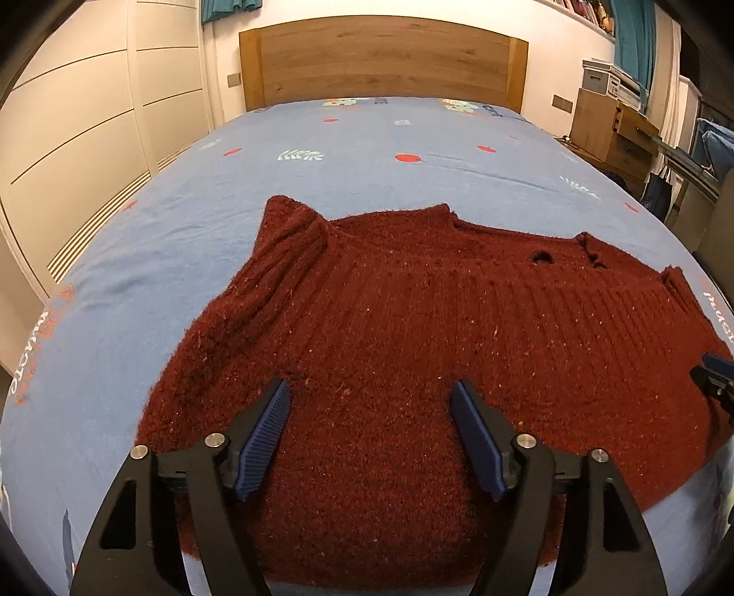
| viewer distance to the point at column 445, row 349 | 14.8 centimetres |
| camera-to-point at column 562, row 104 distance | 110.1 centimetres |
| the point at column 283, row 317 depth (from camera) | 16.1 centimetres |
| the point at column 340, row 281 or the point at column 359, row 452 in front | the point at column 359, row 452 |
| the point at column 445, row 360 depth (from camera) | 14.3 centimetres |
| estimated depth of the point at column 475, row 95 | 113.7 centimetres |
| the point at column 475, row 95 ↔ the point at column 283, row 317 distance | 163.7 centimetres |
